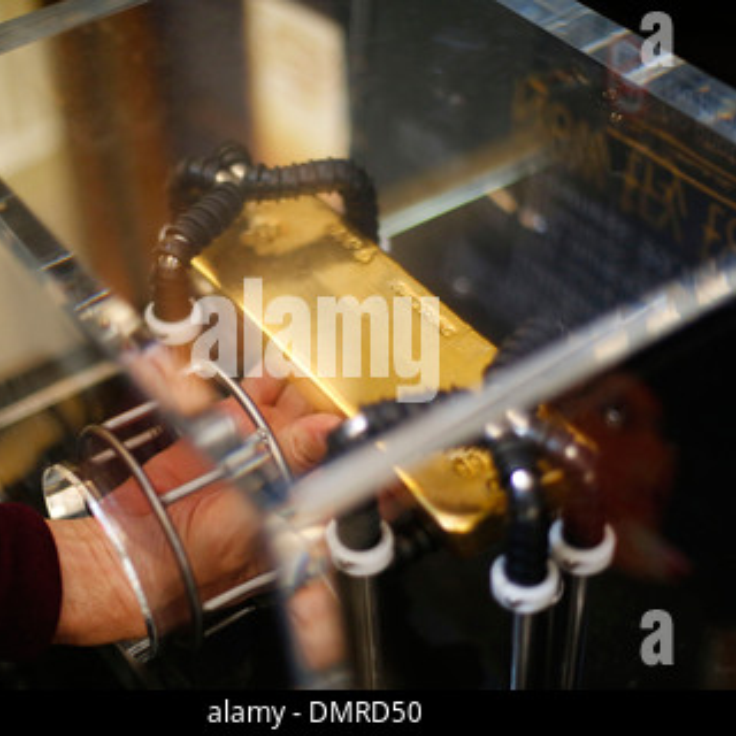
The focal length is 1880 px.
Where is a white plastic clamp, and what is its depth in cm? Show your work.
Location: (525, 594)
Edge pixels: (493, 585), (560, 594)
Size in pixels = sqrt((560 - 493)^2 + (594 - 585)^2) = 68 px
Real size: about 4.2 cm
Distance = focal length * real size / size in pixels = 1880 * 4.2 / 68 = 116.1 cm
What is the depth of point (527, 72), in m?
1.501
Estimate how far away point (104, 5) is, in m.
1.452
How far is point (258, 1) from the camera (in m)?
1.558
